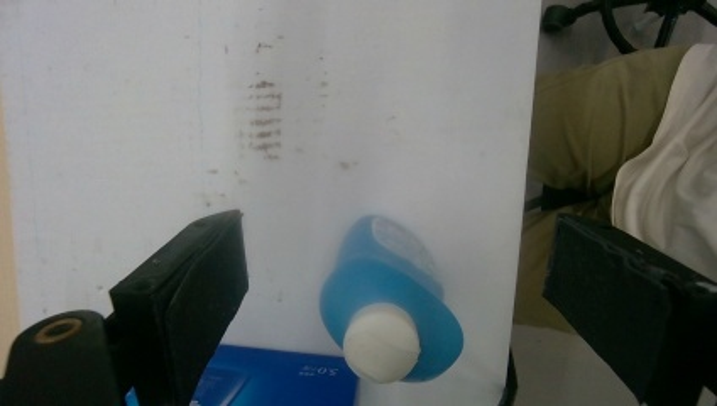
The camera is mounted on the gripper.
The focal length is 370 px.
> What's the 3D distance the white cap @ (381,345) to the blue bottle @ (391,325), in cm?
About 0.9 cm
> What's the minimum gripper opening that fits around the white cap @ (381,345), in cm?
About 3.2 cm
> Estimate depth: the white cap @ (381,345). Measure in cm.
About 15.1 cm
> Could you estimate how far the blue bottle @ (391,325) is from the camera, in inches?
About 6.1 in
